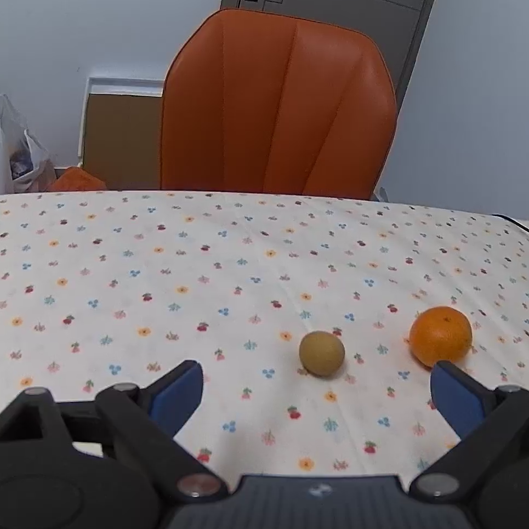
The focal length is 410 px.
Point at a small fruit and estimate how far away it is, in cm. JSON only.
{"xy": [322, 353], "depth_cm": 23.6}
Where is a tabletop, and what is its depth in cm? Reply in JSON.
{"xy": [105, 287], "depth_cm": 25.7}
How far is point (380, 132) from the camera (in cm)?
80.5
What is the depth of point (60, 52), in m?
1.250
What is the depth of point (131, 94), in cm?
137.0
